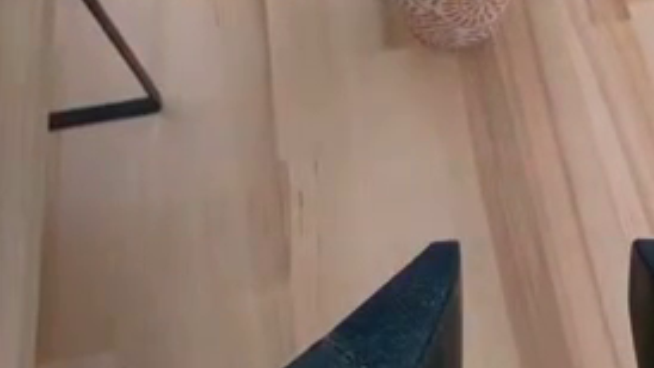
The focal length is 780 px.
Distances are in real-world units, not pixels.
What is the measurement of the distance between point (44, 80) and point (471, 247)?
0.225 m

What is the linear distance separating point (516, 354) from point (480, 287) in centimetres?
4.0

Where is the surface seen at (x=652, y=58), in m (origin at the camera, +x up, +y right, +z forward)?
(0.079, 0.205, 0.462)

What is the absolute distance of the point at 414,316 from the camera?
81 mm

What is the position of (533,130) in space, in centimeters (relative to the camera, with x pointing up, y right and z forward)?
(3.2, 12.4, 45.3)

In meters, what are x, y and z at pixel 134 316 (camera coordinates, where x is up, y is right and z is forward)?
(-0.069, -0.097, 0.443)

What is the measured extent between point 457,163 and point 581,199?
0.075 meters

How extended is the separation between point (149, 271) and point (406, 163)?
0.499 ft

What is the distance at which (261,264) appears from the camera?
17.49 inches

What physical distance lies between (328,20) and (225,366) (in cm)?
22.2

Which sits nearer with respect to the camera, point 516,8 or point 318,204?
point 318,204

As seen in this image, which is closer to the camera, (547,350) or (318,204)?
(547,350)

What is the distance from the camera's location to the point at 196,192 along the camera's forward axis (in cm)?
46.9

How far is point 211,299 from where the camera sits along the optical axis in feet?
1.443

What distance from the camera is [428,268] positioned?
97mm

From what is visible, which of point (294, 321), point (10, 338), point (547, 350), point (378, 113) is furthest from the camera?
point (378, 113)

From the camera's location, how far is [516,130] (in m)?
0.455

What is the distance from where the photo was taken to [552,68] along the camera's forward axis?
470 millimetres

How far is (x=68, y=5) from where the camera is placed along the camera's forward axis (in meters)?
0.541

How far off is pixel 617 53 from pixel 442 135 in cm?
12.5

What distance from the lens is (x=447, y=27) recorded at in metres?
0.464

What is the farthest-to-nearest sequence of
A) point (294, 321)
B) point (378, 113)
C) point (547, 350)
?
point (378, 113) → point (294, 321) → point (547, 350)
